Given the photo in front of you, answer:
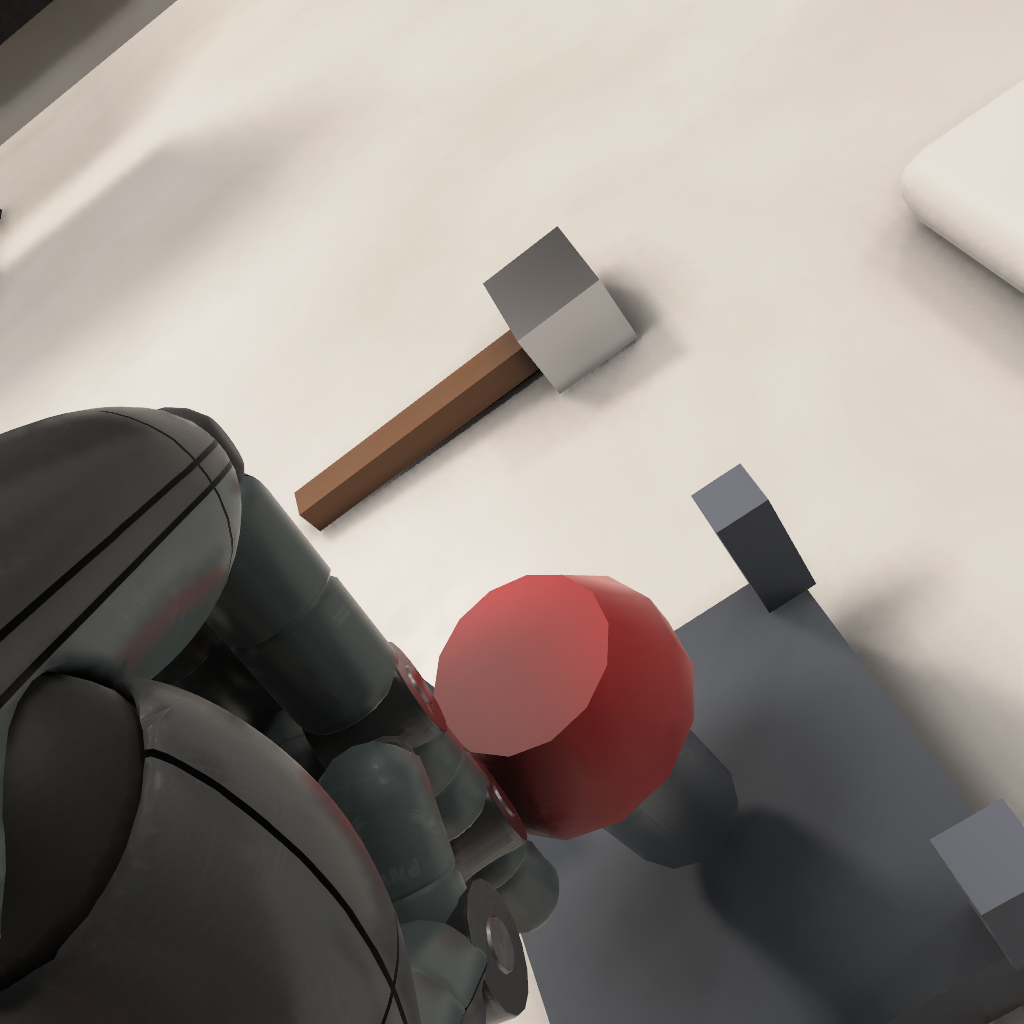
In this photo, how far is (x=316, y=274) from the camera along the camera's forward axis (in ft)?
2.166

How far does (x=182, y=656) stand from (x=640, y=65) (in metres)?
0.543

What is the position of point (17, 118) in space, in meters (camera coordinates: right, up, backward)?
(-1.165, 0.927, -2.313)

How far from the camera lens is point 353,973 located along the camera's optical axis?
92mm

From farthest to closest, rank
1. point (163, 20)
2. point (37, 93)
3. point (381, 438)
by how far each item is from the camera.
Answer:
point (37, 93) → point (163, 20) → point (381, 438)

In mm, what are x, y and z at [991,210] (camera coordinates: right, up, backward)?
(173, 109, -355)

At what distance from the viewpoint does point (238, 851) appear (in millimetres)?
85

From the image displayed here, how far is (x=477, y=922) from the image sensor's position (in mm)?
144

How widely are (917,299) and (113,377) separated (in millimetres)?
573

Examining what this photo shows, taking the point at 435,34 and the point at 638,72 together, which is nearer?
the point at 638,72

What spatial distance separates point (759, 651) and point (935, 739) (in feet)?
0.198

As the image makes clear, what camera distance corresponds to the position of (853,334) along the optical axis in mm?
395

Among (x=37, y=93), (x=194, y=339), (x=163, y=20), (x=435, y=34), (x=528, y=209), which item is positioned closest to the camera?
(x=528, y=209)

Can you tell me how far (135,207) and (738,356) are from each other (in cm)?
70.8

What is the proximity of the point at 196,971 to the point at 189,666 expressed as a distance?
90 mm

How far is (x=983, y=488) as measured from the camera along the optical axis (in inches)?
12.97

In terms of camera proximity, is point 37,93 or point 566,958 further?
point 37,93

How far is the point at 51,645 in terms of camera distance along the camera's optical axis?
0.086 meters

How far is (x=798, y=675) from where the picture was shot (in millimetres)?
276

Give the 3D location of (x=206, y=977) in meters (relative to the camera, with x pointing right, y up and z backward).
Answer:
(-0.025, -0.039, -0.082)

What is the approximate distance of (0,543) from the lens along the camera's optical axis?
0.292 ft

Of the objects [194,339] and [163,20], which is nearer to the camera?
[194,339]

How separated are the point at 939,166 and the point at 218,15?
1.030 meters
